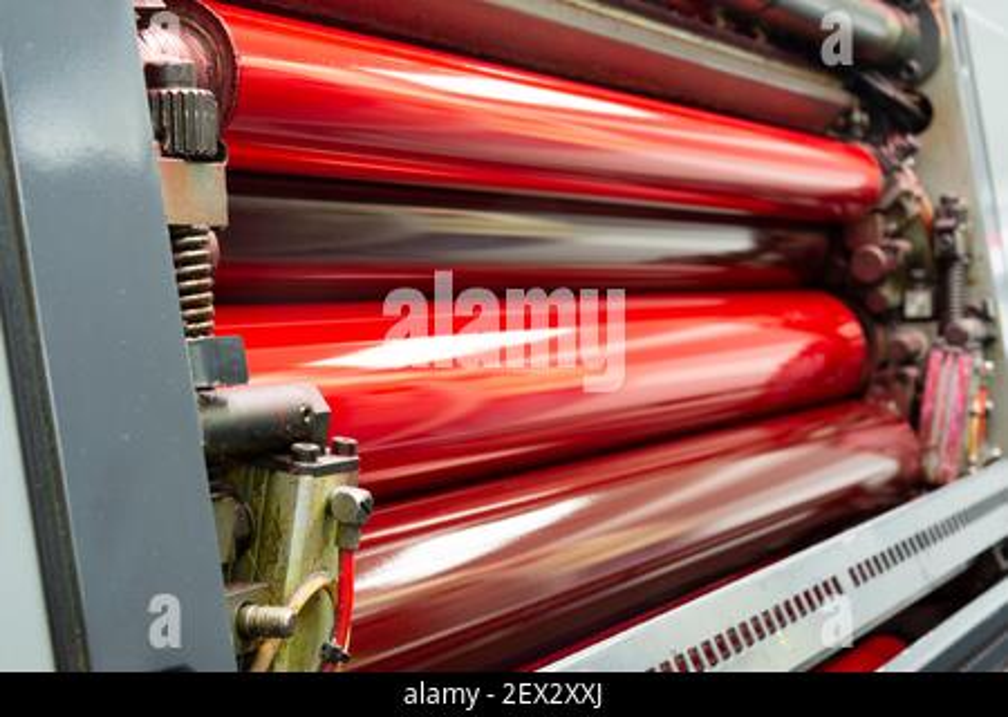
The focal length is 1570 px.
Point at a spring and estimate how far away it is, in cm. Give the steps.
Location: (193, 276)
Edges: (191, 227), (198, 337)
Size in the image = √((198 − 191)² + (337 − 227)²) = 110 px
Real size ≈ 5.4 cm
Distance from the camera = focal length × real size ÷ size in the image = 1570 × 5.4 ÷ 110 = 77.1 cm
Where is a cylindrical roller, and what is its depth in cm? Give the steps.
Location: (549, 370)
Edges: (254, 379), (863, 357)
Size in the image = √((863 − 254)² + (379 − 357)²) = 609 px
Real size ≈ 46.1 cm
Distance from the camera = focal length × real size ÷ size in the image = 1570 × 46.1 ÷ 609 = 118.8 cm
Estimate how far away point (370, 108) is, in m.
1.02
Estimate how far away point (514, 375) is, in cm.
114.4
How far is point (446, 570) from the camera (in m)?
1.04
